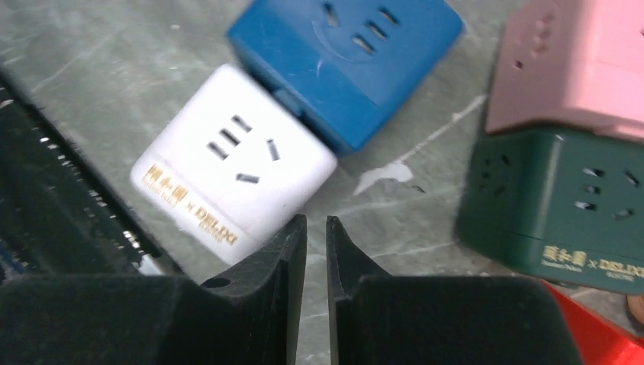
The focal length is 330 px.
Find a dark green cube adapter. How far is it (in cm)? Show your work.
Pixel: (550, 217)
Edge pixels: (546, 279), (572, 130)
Span in the image = sqrt((572 - 546)**2 + (279 - 130)**2) = 151 px
True span ~ 5.5 cm
Depth = focal length * true span / span in the image = 330 * 5.5 / 151 = 12.0 cm
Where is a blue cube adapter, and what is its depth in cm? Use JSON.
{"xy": [341, 56], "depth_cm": 10.6}
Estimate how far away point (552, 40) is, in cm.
12.3
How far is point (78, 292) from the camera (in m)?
0.03
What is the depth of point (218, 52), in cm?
16.8
